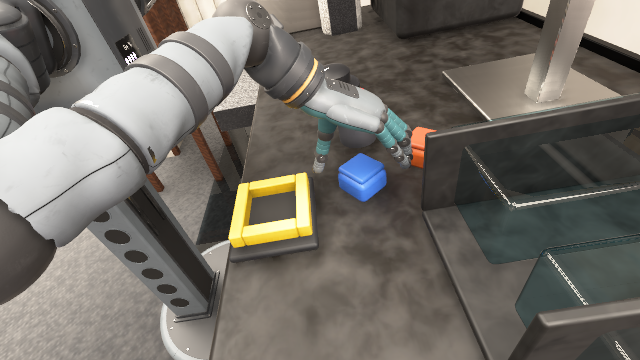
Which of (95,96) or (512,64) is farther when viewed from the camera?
(512,64)

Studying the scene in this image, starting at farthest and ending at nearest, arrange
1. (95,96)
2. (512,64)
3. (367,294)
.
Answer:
(512,64)
(367,294)
(95,96)

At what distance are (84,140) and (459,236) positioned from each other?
367mm

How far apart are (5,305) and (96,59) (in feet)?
5.30

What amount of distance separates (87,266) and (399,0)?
1.71 metres

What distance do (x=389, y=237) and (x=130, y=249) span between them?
615 mm

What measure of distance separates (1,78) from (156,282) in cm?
68.2

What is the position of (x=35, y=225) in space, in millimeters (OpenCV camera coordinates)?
(-147, 24, 160)

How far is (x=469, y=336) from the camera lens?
0.975ft

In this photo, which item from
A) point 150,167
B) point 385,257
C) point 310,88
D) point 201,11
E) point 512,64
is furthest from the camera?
point 201,11

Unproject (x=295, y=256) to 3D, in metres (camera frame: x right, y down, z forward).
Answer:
(-0.032, 0.099, 0.400)

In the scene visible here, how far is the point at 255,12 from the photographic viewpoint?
0.933 feet

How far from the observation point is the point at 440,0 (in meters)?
0.84

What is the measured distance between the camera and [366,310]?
33.2 centimetres

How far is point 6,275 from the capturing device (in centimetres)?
15.3

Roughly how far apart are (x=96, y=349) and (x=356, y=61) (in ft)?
4.46

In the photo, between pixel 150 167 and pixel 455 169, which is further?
pixel 455 169

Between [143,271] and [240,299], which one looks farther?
[143,271]

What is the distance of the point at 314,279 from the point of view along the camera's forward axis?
37.1 centimetres

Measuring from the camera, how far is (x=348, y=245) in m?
0.40

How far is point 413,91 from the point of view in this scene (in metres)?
0.67

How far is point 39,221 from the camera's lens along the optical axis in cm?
16.1

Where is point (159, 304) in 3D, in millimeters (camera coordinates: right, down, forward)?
(-643, 499, 1240)
